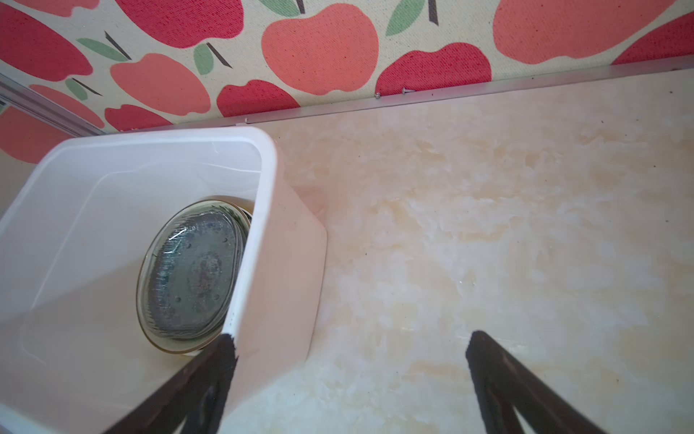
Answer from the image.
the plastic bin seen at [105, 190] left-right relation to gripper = Left.
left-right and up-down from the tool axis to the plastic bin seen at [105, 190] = Left: 332 mm, then down: 36 mm.
